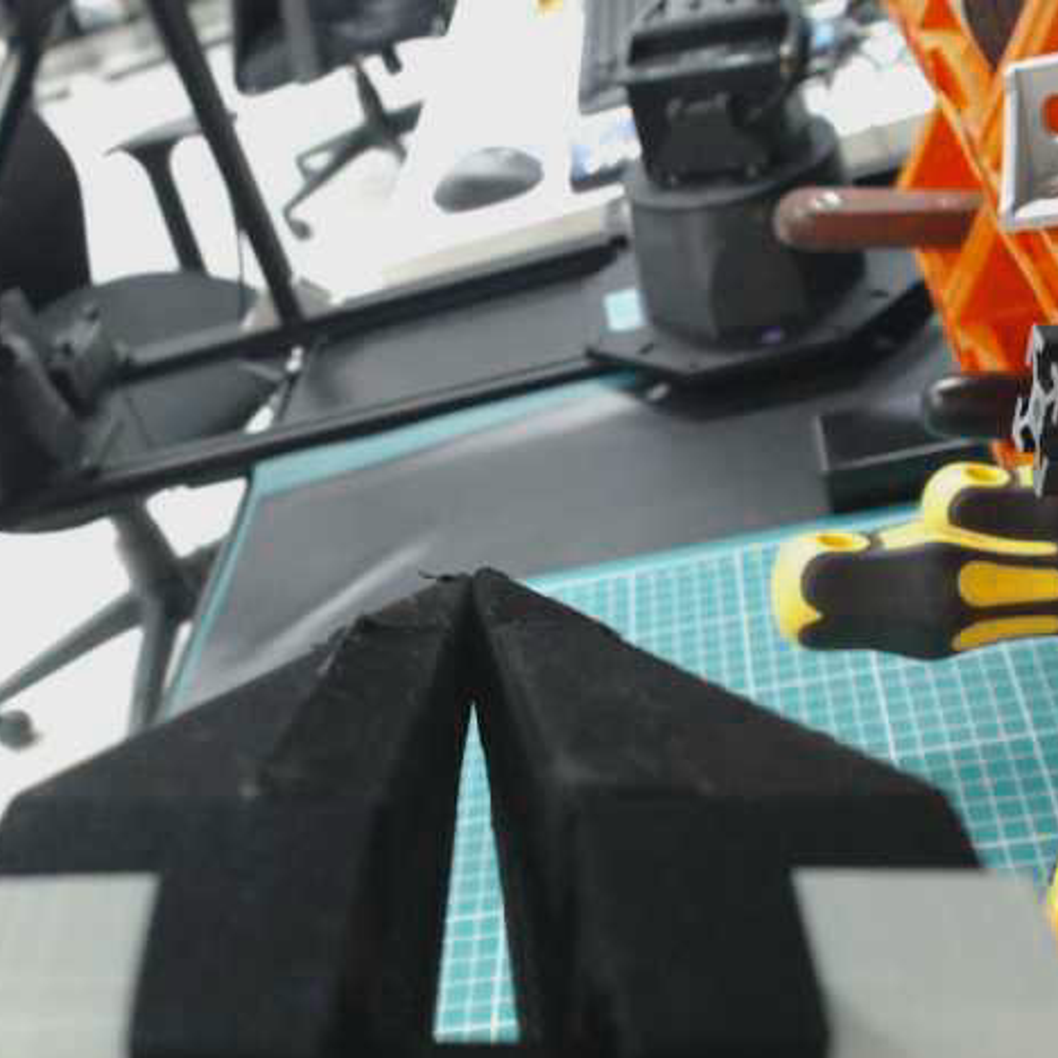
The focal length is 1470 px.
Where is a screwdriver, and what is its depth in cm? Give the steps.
Location: (909, 588)
Opposite edges: (968, 648), (977, 533)
Size in the image = √((977 - 968)² + (648 - 533)²) = 115 px
True size ≈ 2.7 cm
Depth = focal length · true size / size in the image = 1470 · 2.7 / 115 = 34.5 cm
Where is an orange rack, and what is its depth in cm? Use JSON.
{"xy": [1004, 283], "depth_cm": 44.0}
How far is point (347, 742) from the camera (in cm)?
7.3
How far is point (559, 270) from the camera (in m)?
0.891
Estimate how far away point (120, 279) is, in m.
1.771
